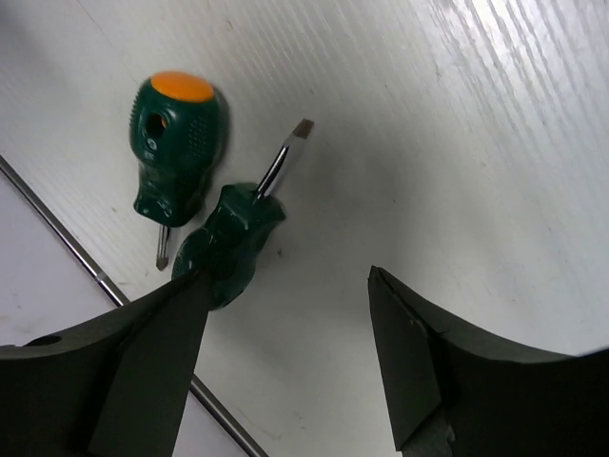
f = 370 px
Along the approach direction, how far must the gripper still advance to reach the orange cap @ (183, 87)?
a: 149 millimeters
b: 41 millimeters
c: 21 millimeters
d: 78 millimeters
b
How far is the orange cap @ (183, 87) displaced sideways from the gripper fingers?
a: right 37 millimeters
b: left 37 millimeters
b
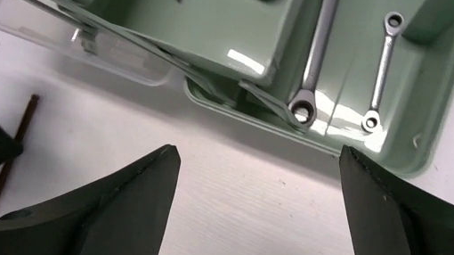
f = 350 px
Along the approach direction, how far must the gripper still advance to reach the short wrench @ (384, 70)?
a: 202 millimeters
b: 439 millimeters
a
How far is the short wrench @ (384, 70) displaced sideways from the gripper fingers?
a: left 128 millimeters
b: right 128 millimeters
b
